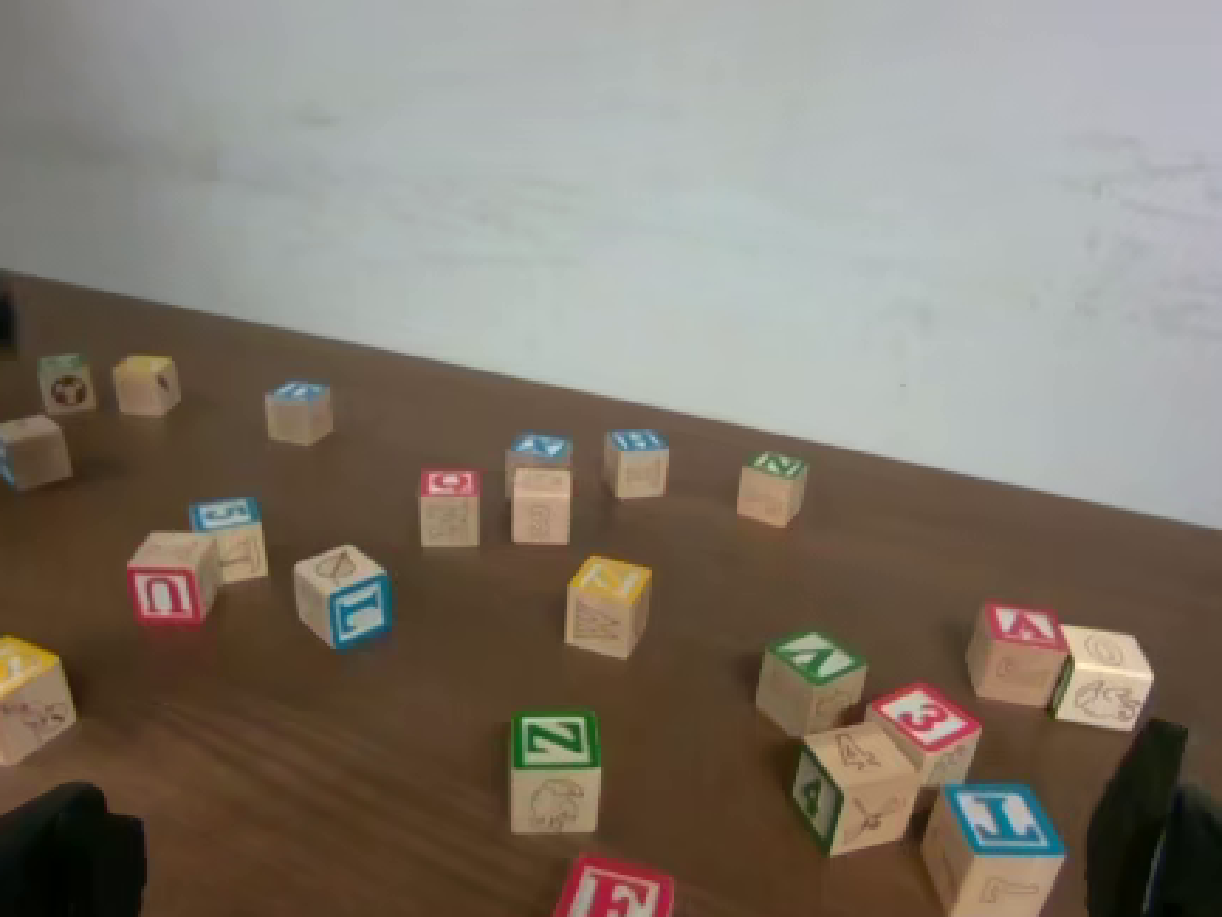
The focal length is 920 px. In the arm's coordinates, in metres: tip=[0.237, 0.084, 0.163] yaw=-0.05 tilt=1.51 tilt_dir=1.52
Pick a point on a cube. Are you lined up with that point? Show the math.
Cube: at (994, 856)
Where the gripper would land if lowered straight down: below the image
Gap right in the image ≈ 0.137 m
Gap up in the image ≈ 0.133 m
Image right, in the arm's axes = (cos(yaw), sin(yaw)) = (cos(-0.05), sin(-0.05)) = (0.999, -0.050)
Image up, in the arm's axes = (-sin(yaw), cos(yaw)) = (0.050, 0.999)
Move = gap right × image right + gap up × image up = 0.137 × (0.999, -0.050) + 0.133 × (0.050, 0.999) = (0.144, 0.126) m
New position = tip + move = (0.237, 0.084) + (0.144, 0.126) = (0.381, 0.210) m
Distance to move = √(0.144² + 0.126²) = 0.191 m
Lined up (within 0.02 m)? 0.191 ≥ 0.02, so no
